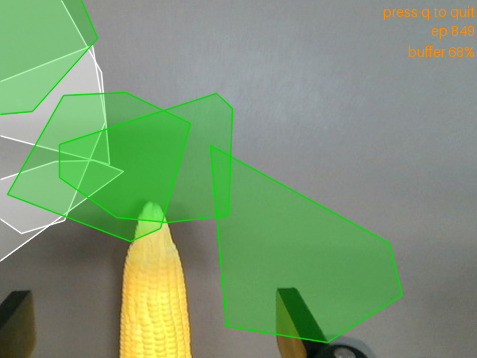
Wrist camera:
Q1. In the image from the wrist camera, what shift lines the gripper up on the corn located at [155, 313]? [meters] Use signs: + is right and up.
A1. -0.005, -0.051

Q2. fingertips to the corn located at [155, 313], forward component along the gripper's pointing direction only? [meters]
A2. 0.078

